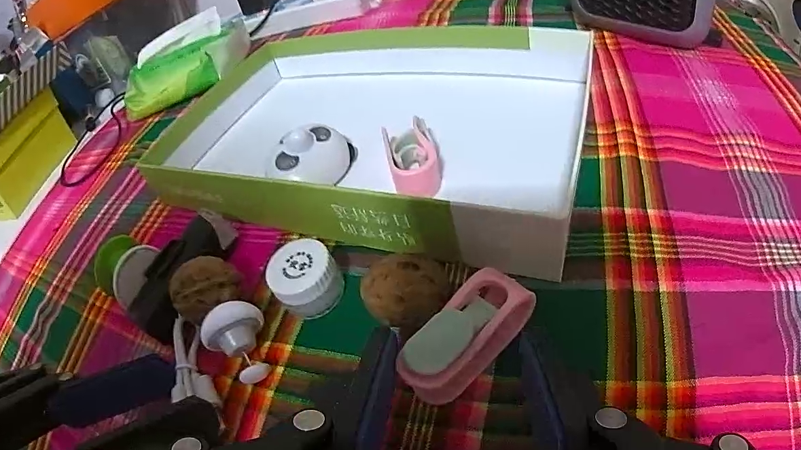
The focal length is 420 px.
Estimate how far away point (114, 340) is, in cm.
15.7
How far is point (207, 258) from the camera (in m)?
0.152
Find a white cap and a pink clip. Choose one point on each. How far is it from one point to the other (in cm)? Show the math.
White cap: pixel (304, 277), depth ≈ 14.4 cm
Pink clip: pixel (414, 157), depth ≈ 18.9 cm
Gap across the image ≈ 6.2 cm
Depth gap = 18.9 − 14.4 = 4.5 cm
Total distance = √(gap across the image² + depth gap²) = √(6.2² + 4.5²) = 7.7 cm
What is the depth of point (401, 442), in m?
0.119
